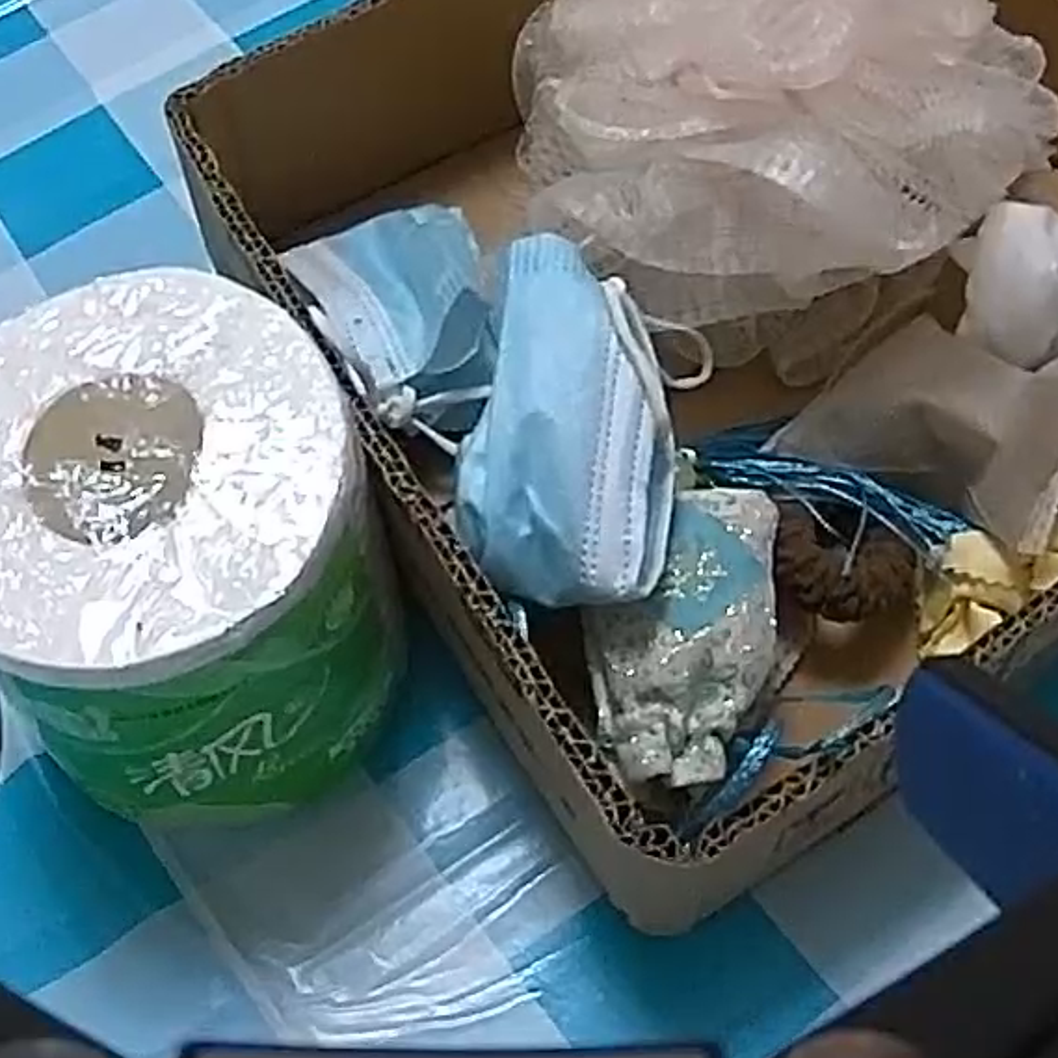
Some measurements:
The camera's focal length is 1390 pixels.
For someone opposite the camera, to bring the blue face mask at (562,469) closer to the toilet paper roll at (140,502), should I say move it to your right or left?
right
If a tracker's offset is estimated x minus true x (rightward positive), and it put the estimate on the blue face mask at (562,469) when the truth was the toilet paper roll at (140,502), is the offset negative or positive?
positive
